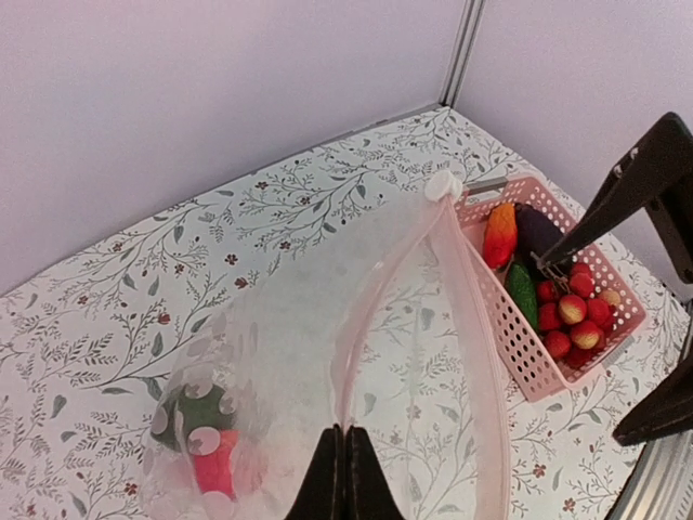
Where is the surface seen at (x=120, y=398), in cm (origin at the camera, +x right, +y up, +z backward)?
(-24.6, -15.8, -33.8)

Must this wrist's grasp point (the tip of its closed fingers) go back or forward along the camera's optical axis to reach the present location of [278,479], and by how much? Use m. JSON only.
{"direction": "forward", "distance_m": 0.211}

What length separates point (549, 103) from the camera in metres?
0.63

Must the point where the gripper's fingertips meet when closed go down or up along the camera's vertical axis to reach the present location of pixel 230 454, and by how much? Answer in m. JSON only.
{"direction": "down", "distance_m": 0.142}

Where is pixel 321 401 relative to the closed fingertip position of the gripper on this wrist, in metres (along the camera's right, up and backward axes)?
(-0.023, -0.101, -0.273)

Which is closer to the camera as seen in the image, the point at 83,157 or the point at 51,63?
the point at 51,63

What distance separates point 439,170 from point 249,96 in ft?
1.13

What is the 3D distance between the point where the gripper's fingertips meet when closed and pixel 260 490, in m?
0.28

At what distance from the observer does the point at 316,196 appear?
55.3cm

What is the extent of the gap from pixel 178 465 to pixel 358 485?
1.077 ft

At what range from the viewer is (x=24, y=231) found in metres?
0.36

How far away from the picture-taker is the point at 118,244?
461 millimetres

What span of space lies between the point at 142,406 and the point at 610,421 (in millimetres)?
573

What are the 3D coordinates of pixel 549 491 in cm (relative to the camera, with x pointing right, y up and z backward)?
(23.4, -26.7, -31.4)

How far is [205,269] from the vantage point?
0.45 m

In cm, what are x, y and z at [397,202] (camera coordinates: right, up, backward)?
(8.4, 8.2, -56.0)

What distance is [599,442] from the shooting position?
34.9 cm

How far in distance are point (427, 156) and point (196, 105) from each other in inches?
16.06

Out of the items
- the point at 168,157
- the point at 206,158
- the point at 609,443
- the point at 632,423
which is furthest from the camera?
the point at 206,158

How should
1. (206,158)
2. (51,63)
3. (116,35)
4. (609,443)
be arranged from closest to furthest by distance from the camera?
(51,63) → (116,35) → (609,443) → (206,158)

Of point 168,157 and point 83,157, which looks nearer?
point 83,157

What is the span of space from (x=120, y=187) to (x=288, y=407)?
1.198 ft

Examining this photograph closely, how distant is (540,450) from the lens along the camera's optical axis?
13.59 inches

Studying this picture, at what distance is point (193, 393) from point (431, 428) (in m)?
0.25

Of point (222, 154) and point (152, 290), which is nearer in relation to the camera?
point (152, 290)

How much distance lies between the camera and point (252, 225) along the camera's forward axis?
1.660ft

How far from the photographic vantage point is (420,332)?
0.43 meters
